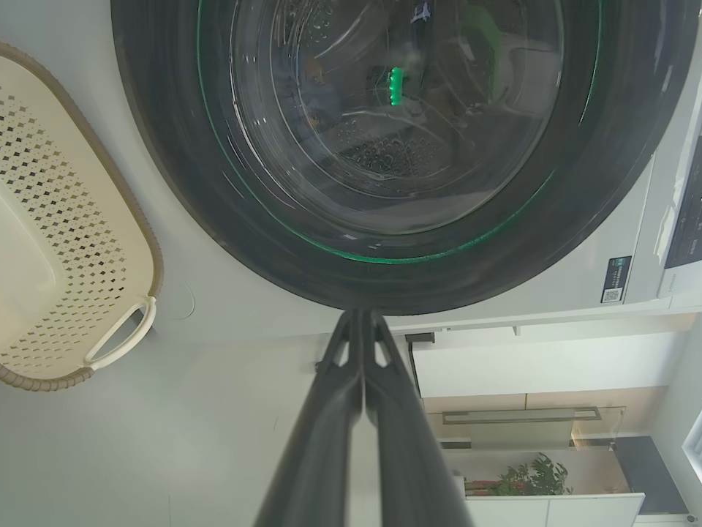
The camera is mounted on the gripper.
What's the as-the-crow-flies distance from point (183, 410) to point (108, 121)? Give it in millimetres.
About 556 millimetres.
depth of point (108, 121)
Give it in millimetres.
Its depth is about 356 millimetres.
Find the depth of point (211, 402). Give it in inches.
I'd estimate 31.1 inches.
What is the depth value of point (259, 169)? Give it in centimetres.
Roughly 36.7 centimetres from the viewpoint.
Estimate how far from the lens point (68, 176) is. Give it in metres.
Estimated at 0.373 metres.
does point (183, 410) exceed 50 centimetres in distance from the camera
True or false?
true
